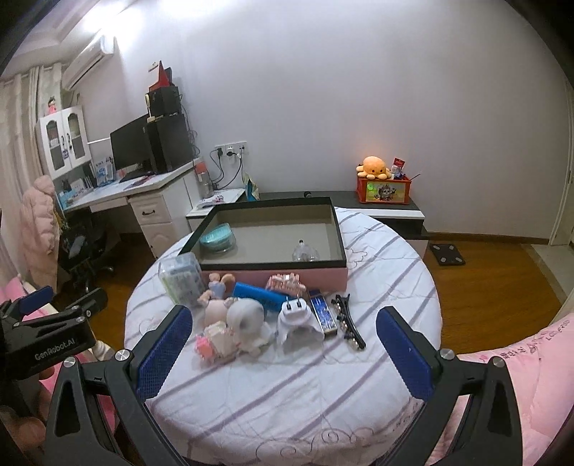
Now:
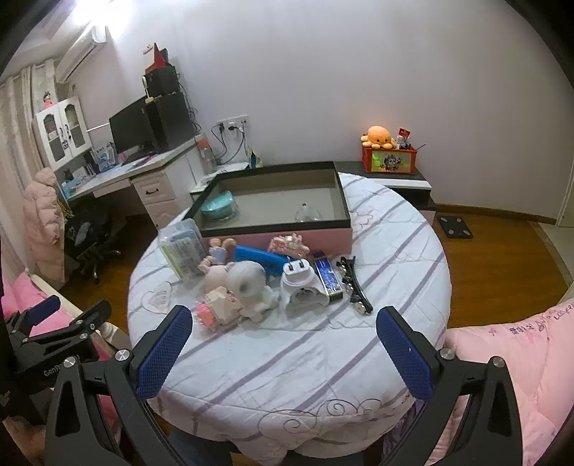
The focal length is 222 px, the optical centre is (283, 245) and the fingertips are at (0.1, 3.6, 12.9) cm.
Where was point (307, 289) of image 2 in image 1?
[303, 326]
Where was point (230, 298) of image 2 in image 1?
[229, 332]
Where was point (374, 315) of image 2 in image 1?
[367, 348]
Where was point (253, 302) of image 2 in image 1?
[252, 338]
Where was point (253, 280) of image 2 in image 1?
[252, 317]
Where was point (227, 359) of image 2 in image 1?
[225, 390]
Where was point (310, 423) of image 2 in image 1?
[306, 450]
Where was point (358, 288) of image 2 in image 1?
[352, 325]
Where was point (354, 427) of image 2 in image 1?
[348, 452]
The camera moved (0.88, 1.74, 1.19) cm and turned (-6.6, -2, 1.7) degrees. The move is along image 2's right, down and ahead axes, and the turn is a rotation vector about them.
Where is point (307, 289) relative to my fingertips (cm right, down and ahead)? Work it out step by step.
In image 1: (303, 326)
Lens distortion: too large to triangulate
Depth by eye ≈ 25.1 cm
Right of the camera = (x - centre x) · depth / focal length = (307 - 283) · 25.1 / 222 = 2.7 cm
Down from the camera = (y - centre y) · depth / focal length = (289 - 245) · 25.1 / 222 = 5.0 cm
Offset = (right, down, depth) - fingertips = (2.7, 5.0, 25.1) - (0.1, 3.6, 12.9) = (2.6, 1.4, 12.2) cm
Between the fingers? no
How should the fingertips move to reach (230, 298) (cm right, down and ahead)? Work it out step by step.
In image 1: (229, 332)
Lens distortion: too large to triangulate
Depth by eye ≈ 25.9 cm
Right of the camera ≈ -6.3 cm
Down from the camera ≈ 6.4 cm
Offset = (right, down, depth) - fingertips = (-6.3, 6.4, 25.9) - (0.1, 3.6, 12.9) = (-6.4, 2.8, 13.0) cm
Between the fingers? no
